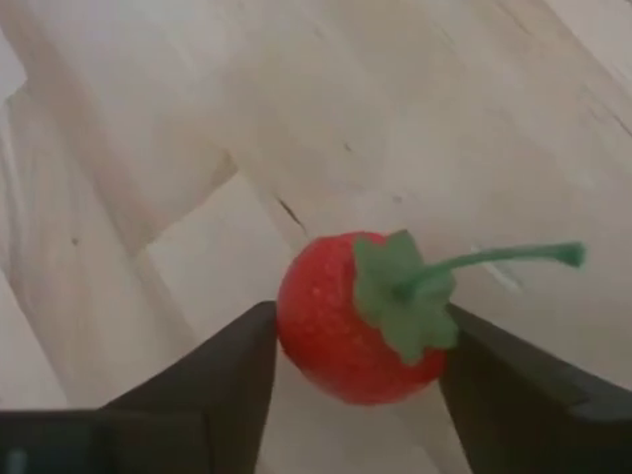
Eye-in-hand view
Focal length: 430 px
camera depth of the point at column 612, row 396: 6.0 centimeters
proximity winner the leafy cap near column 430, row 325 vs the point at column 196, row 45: the leafy cap near column 430, row 325
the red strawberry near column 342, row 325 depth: 8.6 centimeters
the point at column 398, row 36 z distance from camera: 12.2 centimeters
